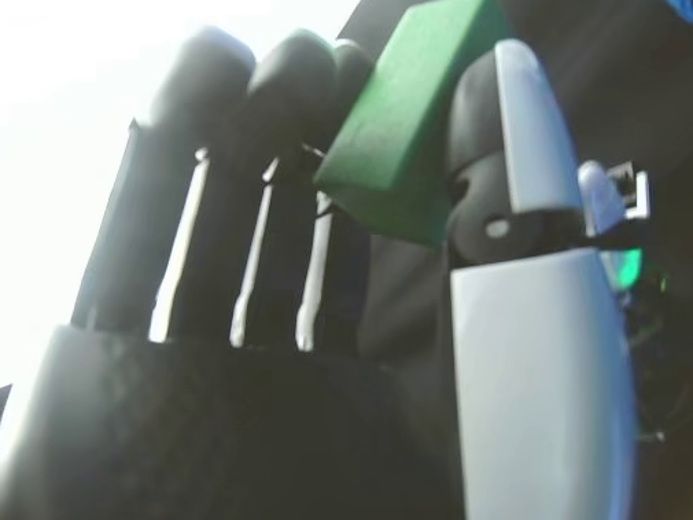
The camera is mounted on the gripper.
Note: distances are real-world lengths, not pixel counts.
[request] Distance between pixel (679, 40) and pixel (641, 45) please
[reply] 45 millimetres
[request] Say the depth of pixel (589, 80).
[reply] 631 millimetres
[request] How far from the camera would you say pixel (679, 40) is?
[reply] 575 millimetres
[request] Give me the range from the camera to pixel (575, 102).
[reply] 644 millimetres
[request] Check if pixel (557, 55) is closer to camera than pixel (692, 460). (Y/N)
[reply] N
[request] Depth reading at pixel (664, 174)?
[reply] 618 millimetres
